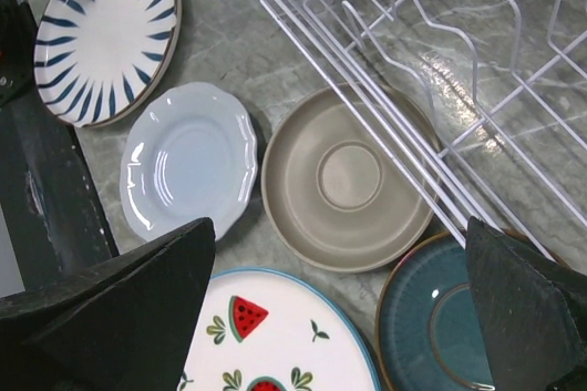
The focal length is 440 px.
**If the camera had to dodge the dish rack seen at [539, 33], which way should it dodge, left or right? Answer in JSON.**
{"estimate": "left"}

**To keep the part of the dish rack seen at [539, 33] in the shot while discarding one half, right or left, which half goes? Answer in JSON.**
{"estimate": "left"}

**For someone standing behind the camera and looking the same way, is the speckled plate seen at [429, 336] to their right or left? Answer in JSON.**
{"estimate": "right"}

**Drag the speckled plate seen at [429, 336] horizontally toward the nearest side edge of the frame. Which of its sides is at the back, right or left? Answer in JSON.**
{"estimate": "left"}

